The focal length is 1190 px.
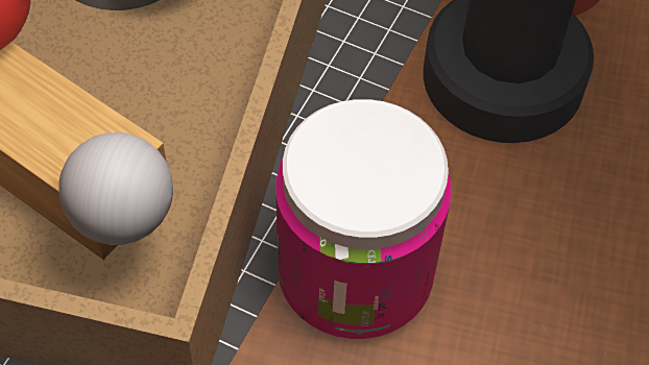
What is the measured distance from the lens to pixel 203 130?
70.9 centimetres

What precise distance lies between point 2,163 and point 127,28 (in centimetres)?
14.0

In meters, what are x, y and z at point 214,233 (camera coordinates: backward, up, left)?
(-0.589, -0.025, 0.054)

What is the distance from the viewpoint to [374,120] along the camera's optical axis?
1.918 feet

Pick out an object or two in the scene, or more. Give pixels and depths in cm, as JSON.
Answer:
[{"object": "jar", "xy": [360, 217], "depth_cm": 55.5}, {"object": "ball", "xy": [116, 188], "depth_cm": 57.2}, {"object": "block", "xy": [21, 126], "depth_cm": 64.8}]

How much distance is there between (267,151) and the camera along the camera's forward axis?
0.666 meters

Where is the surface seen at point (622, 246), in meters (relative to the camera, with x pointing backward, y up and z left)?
(-0.677, -0.036, -0.168)

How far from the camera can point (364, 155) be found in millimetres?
573

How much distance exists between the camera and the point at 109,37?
746 millimetres

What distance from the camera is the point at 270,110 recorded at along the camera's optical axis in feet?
2.122

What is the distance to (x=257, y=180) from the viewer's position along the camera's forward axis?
2.138 feet

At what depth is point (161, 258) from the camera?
66.2 centimetres
